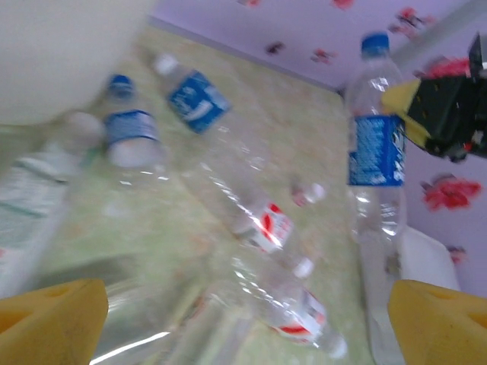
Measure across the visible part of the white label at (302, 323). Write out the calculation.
Physical span ≈ 5.9 cm
Edges: (291, 339), (319, 302)
Span in pixels = √((319 - 291)² + (339 - 302)²) = 46 px
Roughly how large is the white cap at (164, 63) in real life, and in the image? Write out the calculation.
Physical span ≈ 3.3 cm
Edges: (157, 72), (173, 55)
Span in pixels = √((173 - 157)² + (72 - 55)²) = 23 px
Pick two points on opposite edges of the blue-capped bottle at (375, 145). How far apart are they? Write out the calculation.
Physical span ≈ 21.9 cm
Edges: (372, 33), (378, 230)
Span in pixels = √((378 - 372)² + (230 - 33)²) = 197 px
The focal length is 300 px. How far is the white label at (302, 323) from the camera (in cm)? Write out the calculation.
Depth = focal length × physical span / span in pixels = 300 × 5.9 / 46 = 38.5 cm
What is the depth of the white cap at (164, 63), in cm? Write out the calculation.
Depth = focal length × physical span / span in pixels = 300 × 3.3 / 23 = 43.0 cm
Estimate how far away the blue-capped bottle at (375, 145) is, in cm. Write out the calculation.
Depth = focal length × physical span / span in pixels = 300 × 21.9 / 197 = 33.4 cm
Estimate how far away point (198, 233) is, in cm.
39.4
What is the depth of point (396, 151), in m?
0.312
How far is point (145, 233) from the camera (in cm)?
35.0
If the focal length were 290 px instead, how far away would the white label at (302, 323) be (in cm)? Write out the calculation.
Depth = focal length × physical span / span in pixels = 290 × 5.9 / 46 = 37.2 cm
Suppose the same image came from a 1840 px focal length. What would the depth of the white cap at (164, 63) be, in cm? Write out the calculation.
Depth = focal length × physical span / span in pixels = 1840 × 3.3 / 23 = 264.0 cm
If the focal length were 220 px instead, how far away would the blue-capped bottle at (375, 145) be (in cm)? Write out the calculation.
Depth = focal length × physical span / span in pixels = 220 × 21.9 / 197 = 24.5 cm
